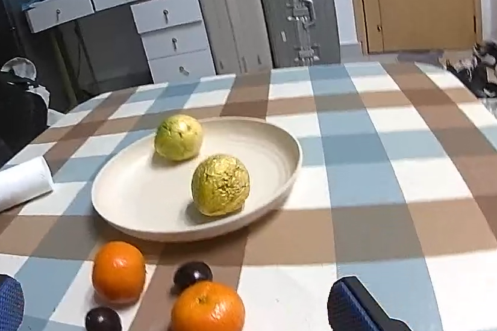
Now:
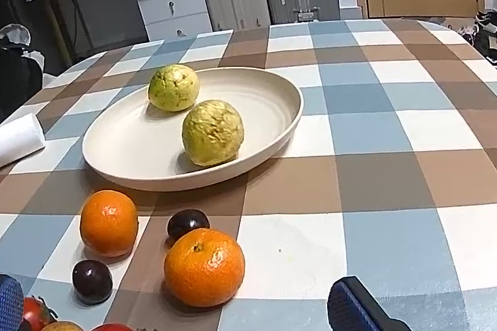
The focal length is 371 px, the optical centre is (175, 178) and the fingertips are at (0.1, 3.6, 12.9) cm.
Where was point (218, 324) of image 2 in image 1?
out of view
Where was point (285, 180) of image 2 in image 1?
[284, 232]
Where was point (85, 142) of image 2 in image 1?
[94, 190]
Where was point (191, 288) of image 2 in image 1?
out of view
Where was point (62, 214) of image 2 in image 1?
[72, 259]
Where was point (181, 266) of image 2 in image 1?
[186, 316]
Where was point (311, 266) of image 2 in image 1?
[307, 314]
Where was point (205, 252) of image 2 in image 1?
[209, 304]
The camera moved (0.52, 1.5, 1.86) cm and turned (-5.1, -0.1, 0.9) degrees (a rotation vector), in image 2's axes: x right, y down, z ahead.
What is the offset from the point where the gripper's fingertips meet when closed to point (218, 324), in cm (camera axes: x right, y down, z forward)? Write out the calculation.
Match in image 1: out of view, so can't triangulate
Depth by eye ≈ 18.8 cm
Right of the camera ≈ 2.3 cm
Down from the camera ≈ 7.9 cm
From the fingertips = (right, down, depth) - fingertips = (2.3, 7.9, 18.8) - (0.1, 3.6, 12.9) = (2.2, 4.3, 5.9) cm
Would closing now pinch that exact spot? no
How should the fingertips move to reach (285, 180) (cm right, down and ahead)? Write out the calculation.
Match in image 1: (284, 232)
Lens distortion: too large to triangulate
Depth by eye ≈ 26.9 cm
Right of the camera ≈ 8.2 cm
Down from the camera ≈ 0.2 cm
From the fingertips = (right, down, depth) - fingertips = (8.2, 0.2, 26.9) - (0.1, 3.6, 12.9) = (8.1, -3.4, 14.0) cm
Would closing now pinch that exact spot? no
